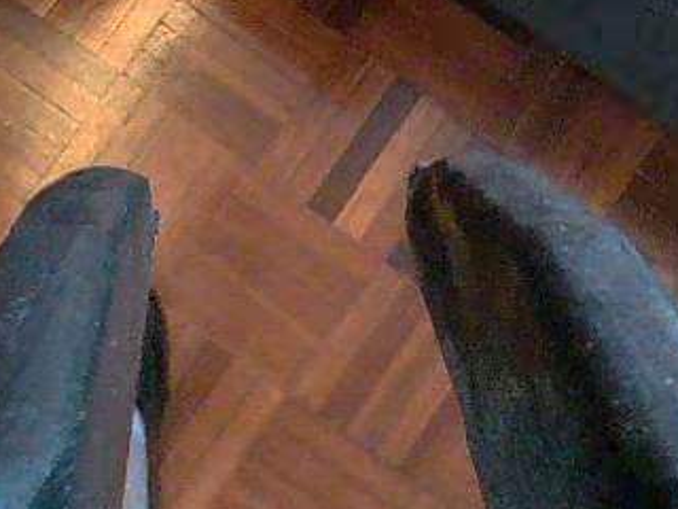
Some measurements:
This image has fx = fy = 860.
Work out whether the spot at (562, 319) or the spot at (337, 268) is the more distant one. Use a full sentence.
Comparing the spot at (337, 268) and the spot at (562, 319), the more distant object is the spot at (337, 268).
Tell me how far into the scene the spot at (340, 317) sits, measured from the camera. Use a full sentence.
Along the camera's viewing axis, the spot at (340, 317) is 67.7 centimetres out.
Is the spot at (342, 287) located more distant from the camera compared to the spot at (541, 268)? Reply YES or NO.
YES
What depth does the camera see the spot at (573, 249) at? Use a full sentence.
The estimated depth of the spot at (573, 249) from the camera is 7.3 centimetres.
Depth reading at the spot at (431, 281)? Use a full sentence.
The camera depth at the spot at (431, 281) is 10.2 centimetres.
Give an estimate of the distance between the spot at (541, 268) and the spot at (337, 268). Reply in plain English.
Straight-line distance, the spot at (541, 268) to the spot at (337, 268): 60.1 centimetres.
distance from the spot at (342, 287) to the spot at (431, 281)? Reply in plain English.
Straight-line distance, the spot at (342, 287) to the spot at (431, 281): 57.3 centimetres.
